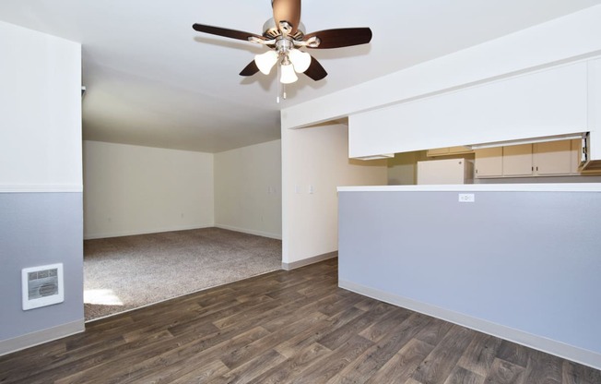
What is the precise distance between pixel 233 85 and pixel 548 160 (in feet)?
14.3

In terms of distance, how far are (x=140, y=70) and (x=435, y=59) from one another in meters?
2.90

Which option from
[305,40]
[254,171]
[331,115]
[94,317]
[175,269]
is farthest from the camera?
[254,171]

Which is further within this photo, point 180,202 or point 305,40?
point 180,202

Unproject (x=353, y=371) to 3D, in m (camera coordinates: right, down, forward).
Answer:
(0.36, 1.21, 1.79)

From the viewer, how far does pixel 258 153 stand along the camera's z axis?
705 cm

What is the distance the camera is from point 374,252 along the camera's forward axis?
9.82 ft

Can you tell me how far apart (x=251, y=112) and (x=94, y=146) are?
494 centimetres

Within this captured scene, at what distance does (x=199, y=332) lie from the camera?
89.6 inches

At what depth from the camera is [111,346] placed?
2.07m

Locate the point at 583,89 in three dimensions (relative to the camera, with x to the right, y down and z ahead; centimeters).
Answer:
(200, -73, 188)

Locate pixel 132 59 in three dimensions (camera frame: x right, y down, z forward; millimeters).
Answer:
(-1587, -1248, 2502)

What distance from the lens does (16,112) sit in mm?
2021

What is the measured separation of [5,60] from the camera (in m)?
1.98

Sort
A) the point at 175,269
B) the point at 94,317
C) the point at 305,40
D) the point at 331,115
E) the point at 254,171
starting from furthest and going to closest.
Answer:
the point at 254,171 → the point at 175,269 → the point at 331,115 → the point at 94,317 → the point at 305,40

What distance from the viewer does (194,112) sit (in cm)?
416

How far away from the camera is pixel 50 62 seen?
214 centimetres

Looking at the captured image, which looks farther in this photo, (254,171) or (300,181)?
(254,171)

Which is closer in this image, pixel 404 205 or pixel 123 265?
pixel 404 205

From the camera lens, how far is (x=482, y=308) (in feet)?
7.46

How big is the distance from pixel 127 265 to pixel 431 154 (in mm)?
5647

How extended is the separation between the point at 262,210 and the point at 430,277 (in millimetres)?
4949

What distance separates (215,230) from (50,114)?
5967mm
